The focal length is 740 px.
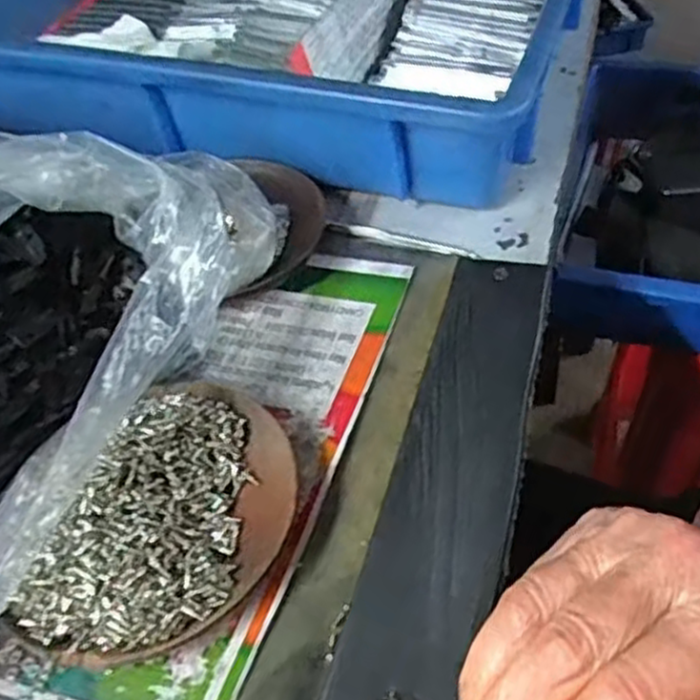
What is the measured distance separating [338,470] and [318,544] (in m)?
0.033

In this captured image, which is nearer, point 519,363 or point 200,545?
point 200,545

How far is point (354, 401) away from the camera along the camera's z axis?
0.344 metres

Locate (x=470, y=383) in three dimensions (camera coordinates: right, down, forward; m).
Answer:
(0.056, 0.015, 0.332)

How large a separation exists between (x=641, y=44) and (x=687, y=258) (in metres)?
1.605

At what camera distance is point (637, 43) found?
1824 millimetres

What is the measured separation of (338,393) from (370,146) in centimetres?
14.4

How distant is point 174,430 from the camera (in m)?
0.322

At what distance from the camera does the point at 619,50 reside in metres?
1.730

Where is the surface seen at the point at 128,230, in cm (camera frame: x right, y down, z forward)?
(-10.5, -5.9, 38.1)

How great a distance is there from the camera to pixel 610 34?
1727 millimetres

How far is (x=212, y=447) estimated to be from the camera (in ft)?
1.055

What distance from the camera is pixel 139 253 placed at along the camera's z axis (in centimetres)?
38.2

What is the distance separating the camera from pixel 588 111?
2.172ft

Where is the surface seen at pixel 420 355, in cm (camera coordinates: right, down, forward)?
(3.5, 0.2, 35.7)

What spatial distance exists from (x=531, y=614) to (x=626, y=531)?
0.038m

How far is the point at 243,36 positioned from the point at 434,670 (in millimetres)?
438

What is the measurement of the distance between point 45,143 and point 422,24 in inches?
10.33

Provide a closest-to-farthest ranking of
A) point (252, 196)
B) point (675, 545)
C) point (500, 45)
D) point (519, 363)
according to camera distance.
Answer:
point (675, 545), point (519, 363), point (252, 196), point (500, 45)

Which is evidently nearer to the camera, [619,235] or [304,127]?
[304,127]

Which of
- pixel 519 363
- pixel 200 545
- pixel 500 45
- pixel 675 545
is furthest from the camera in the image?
pixel 500 45

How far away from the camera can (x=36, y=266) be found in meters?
0.383

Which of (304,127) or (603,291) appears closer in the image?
(304,127)
